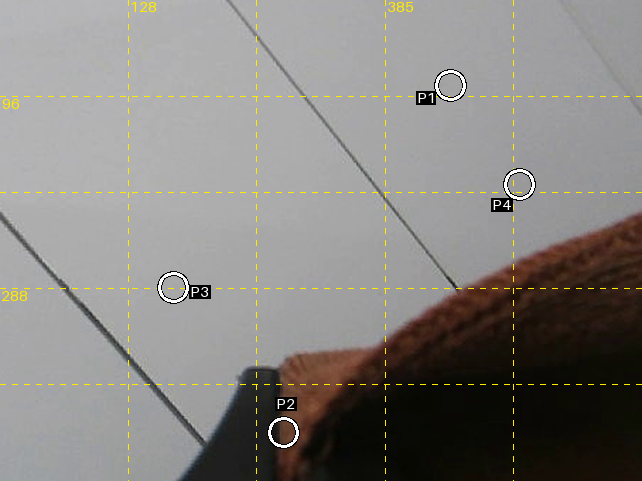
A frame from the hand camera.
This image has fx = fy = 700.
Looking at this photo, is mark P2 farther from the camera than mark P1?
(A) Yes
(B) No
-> (B) No
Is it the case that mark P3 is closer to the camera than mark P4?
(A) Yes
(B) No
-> (A) Yes
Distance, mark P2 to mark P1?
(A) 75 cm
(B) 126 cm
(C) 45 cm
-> (A) 75 cm
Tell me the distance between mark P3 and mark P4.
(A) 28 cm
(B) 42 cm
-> (B) 42 cm
